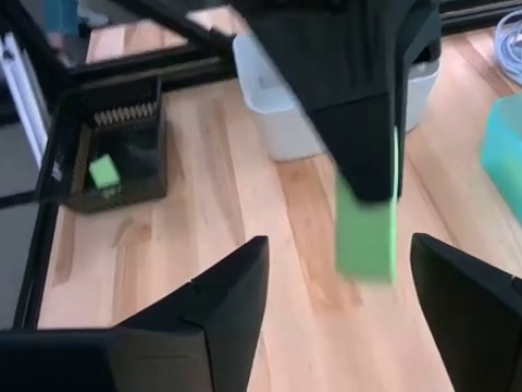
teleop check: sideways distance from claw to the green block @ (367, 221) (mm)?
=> 8 millimeters to the right
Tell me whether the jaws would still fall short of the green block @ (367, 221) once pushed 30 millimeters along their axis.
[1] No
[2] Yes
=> [1]
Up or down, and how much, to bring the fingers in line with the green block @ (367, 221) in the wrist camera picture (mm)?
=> 4 millimeters up
